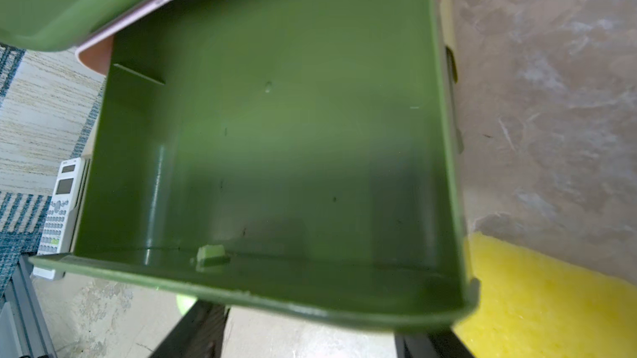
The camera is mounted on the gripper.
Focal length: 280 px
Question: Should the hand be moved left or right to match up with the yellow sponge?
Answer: Right

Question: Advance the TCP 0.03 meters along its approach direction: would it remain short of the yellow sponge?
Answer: No

